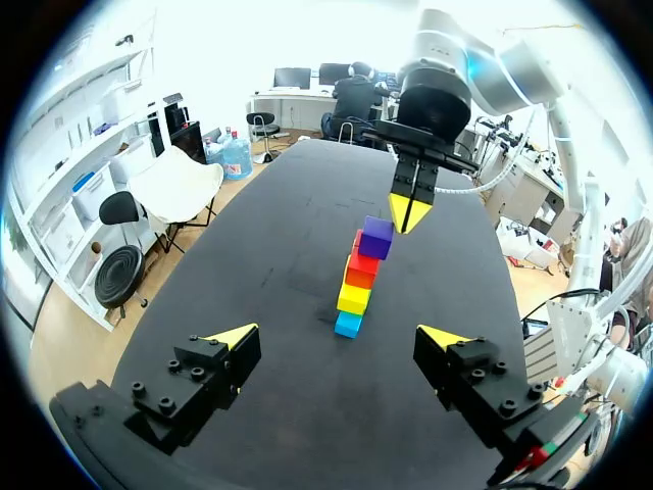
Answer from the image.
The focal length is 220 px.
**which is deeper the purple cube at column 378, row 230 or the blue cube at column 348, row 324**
The blue cube

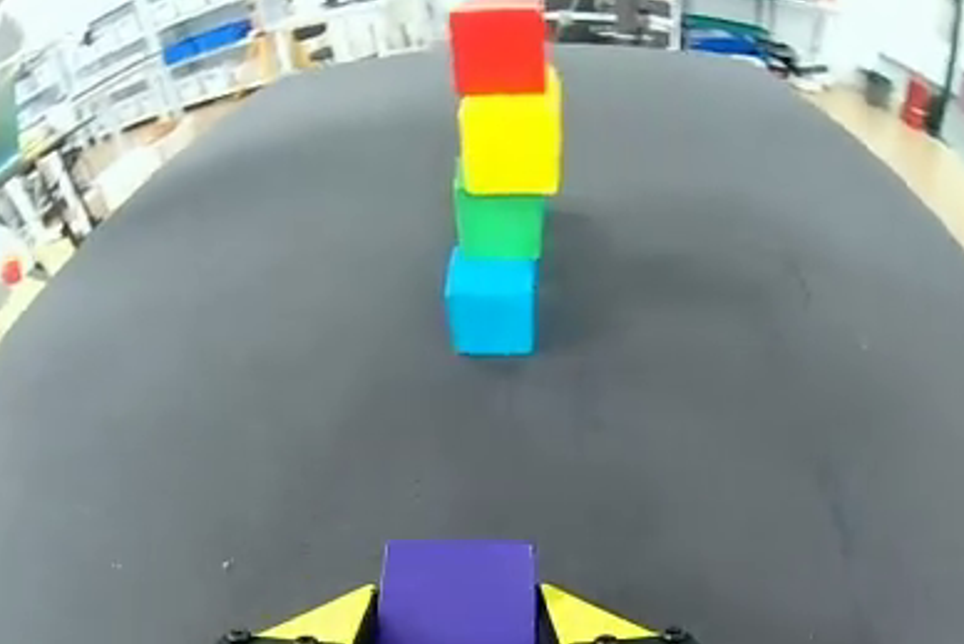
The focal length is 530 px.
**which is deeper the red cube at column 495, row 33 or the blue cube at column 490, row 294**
The blue cube

